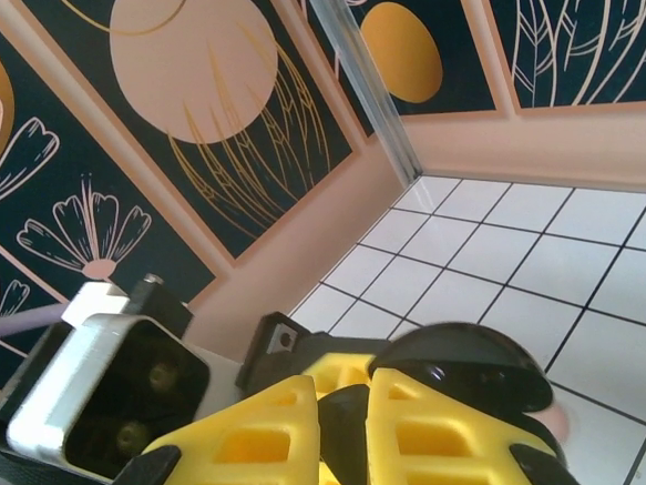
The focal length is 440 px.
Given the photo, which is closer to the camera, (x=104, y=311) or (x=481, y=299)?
(x=104, y=311)

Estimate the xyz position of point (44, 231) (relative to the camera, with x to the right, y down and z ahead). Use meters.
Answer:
(-0.369, -0.015, 0.584)

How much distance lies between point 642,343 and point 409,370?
0.43m

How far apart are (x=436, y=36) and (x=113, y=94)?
479 mm

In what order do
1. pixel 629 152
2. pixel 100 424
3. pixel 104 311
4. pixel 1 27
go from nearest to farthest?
pixel 100 424 → pixel 104 311 → pixel 1 27 → pixel 629 152

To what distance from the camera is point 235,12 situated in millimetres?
675

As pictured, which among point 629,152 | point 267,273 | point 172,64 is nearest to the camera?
point 629,152

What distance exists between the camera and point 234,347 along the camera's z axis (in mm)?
764

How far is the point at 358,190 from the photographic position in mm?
867

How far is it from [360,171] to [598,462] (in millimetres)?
617

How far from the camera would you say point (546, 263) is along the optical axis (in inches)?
21.71

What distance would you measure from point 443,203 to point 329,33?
359mm

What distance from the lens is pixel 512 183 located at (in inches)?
27.80

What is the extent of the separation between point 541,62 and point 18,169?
693 mm

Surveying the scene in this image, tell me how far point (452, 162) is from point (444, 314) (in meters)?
0.37

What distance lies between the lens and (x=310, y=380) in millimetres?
88

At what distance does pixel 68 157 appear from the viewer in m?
0.59

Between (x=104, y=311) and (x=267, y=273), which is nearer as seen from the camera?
(x=104, y=311)

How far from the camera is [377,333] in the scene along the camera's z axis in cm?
61.2

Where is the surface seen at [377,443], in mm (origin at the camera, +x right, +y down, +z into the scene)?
(8, 30, 64)

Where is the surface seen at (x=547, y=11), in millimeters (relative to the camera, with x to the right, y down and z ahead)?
(274, -281, 519)

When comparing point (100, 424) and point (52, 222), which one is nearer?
point (100, 424)

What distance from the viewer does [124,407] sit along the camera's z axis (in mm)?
119
